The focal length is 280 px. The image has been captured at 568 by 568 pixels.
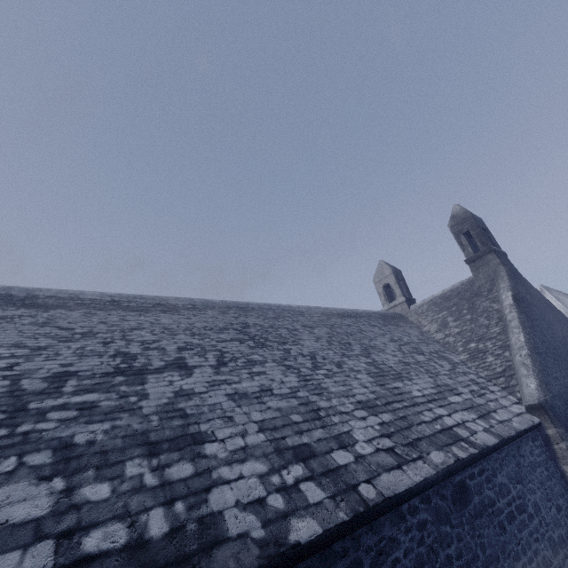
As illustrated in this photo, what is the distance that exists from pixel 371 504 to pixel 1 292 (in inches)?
403

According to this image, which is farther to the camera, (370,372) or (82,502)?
(370,372)

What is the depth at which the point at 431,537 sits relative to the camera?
4.14 meters

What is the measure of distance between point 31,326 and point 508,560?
1042 cm

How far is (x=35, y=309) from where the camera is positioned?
7.64m

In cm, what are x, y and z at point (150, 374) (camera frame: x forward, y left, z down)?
(552, 260, 175)

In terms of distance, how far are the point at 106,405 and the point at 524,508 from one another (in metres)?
8.04

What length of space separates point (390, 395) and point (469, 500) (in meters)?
2.29

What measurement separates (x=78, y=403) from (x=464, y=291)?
16.3 meters

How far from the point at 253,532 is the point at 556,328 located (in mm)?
16131

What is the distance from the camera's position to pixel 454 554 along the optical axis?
13.8 ft

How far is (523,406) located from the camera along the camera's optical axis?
7992 millimetres

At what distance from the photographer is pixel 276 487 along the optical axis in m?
3.62

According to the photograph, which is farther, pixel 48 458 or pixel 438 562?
pixel 438 562

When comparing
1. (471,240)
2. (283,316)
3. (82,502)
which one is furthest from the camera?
(471,240)

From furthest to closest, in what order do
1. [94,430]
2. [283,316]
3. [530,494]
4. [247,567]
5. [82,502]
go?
[283,316] > [530,494] > [94,430] > [82,502] > [247,567]

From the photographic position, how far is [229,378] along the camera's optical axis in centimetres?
593

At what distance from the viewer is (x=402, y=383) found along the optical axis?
25.1ft

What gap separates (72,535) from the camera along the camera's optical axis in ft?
8.62

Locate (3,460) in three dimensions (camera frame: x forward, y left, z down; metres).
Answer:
(3.18, 3.13, 1.97)

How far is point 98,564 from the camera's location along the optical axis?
2469 mm

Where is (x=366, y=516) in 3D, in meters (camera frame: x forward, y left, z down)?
(3.56, -1.04, 2.92)

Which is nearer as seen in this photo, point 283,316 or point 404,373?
point 404,373
